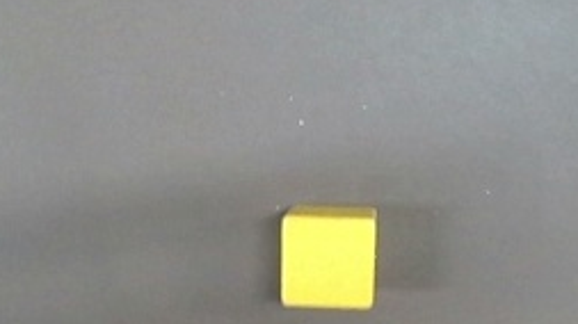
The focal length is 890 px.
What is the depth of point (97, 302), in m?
0.534
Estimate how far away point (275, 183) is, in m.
0.513
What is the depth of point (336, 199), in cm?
51.4
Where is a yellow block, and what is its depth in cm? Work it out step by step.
Position in the image: (327, 240)
Edges: (326, 306), (330, 208)
Size in the image = sqrt((330 - 326)^2 + (306 - 208)^2) = 98 px
Physical size ≈ 5.3 cm
Depth = focal length * physical size / size in the image = 890 * 5.3 / 98 = 48.1 cm
